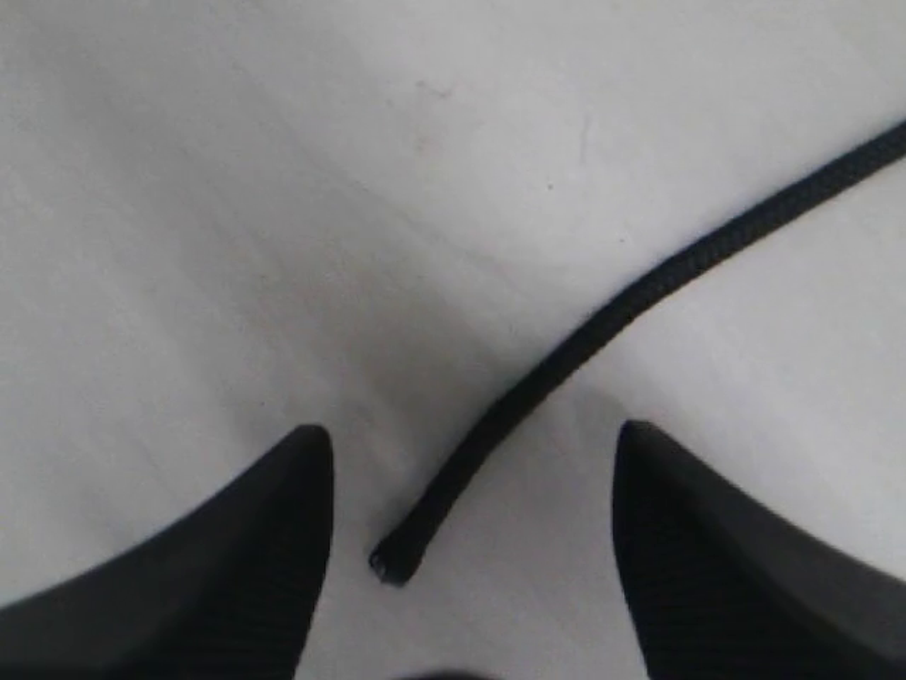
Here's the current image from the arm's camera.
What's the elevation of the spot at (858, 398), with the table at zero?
Approximately 0.0 centimeters.
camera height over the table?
Approximately 15.7 centimeters.
